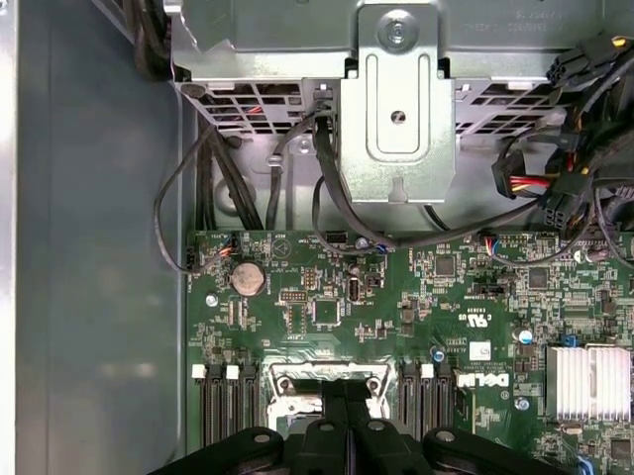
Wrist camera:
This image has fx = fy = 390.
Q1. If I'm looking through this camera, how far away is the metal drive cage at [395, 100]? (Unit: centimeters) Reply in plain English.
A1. Measured from the camera, the metal drive cage at [395, 100] is 16.4 centimeters away.

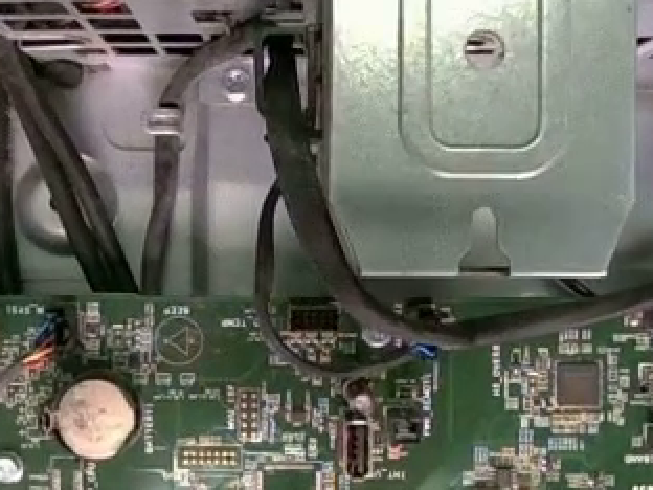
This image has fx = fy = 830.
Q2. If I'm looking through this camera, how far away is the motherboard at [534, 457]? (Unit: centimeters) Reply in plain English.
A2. Measured from the camera, the motherboard at [534, 457] is 21.6 centimeters away.

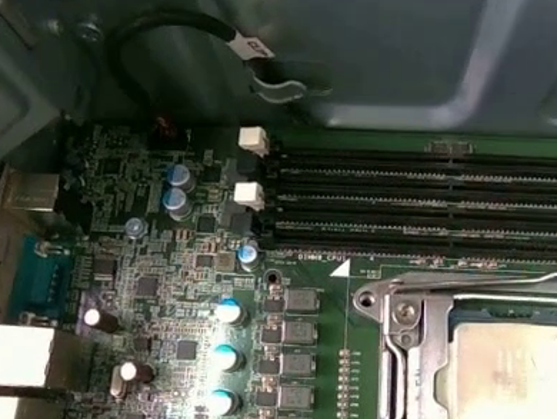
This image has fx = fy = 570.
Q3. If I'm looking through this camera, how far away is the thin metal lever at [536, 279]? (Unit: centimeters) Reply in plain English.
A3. Measured from the camera, the thin metal lever at [536, 279] is 17.7 centimeters away.

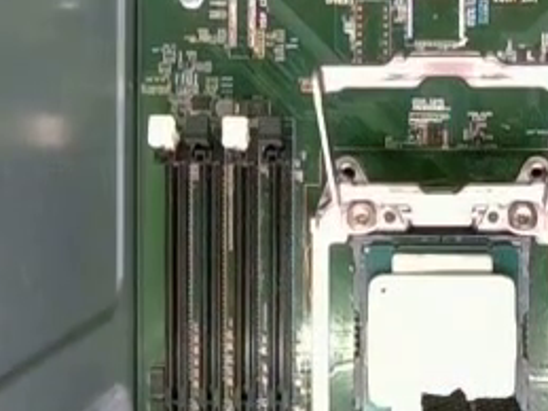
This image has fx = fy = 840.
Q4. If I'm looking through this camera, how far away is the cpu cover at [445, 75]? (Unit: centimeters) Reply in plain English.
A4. Measured from the camera, the cpu cover at [445, 75] is 23.8 centimeters away.

